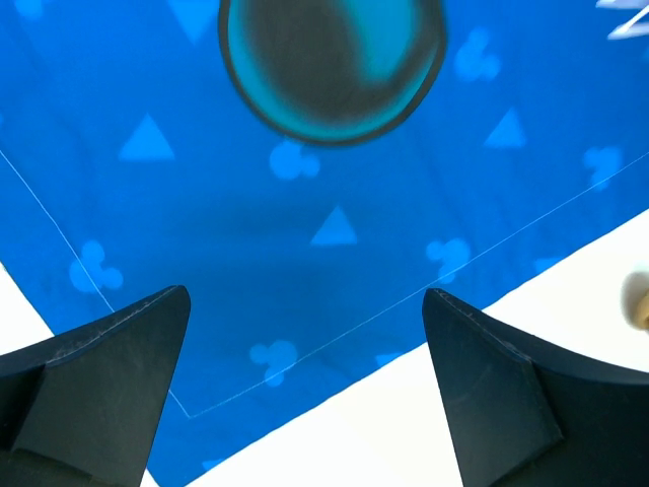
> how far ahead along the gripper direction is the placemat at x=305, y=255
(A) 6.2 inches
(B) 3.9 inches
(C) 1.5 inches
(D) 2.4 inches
(B)
